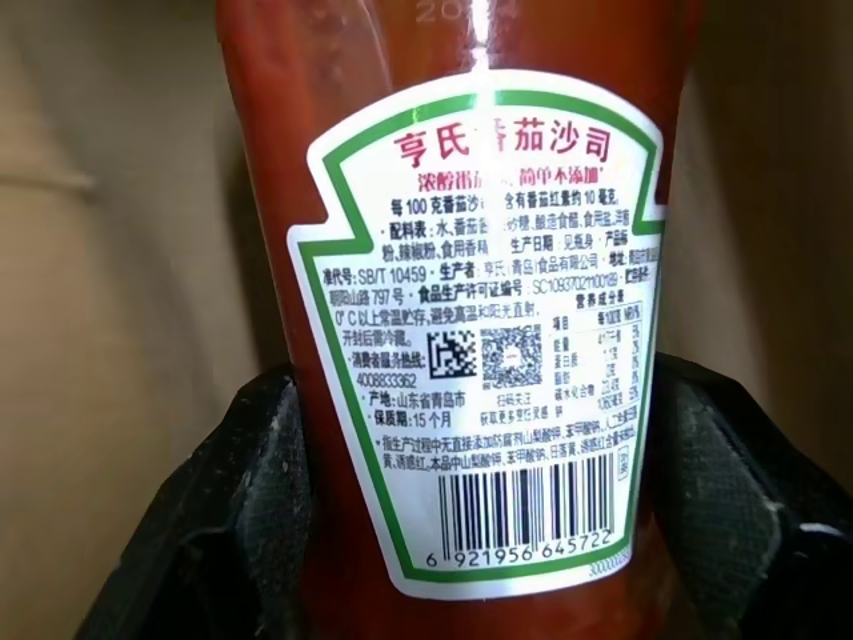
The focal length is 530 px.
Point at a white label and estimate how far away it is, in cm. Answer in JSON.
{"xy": [477, 272], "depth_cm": 6.4}
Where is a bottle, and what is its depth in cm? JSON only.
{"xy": [460, 159], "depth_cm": 6.2}
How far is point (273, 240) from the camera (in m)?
0.07
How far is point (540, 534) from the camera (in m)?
0.07
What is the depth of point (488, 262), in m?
0.06
